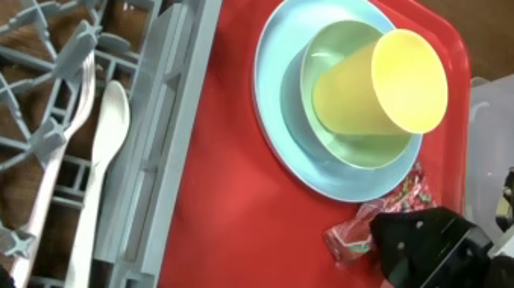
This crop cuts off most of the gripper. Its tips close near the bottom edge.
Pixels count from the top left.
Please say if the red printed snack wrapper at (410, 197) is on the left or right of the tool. right
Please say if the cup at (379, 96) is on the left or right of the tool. right
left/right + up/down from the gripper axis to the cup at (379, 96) right: 9.0cm, down: 6.8cm
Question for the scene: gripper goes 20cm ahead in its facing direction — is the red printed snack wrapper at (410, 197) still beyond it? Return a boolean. true
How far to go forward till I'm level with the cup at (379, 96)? 23.3cm
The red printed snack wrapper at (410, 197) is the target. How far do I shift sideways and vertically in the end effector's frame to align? right: 14.7cm, down: 19.7cm
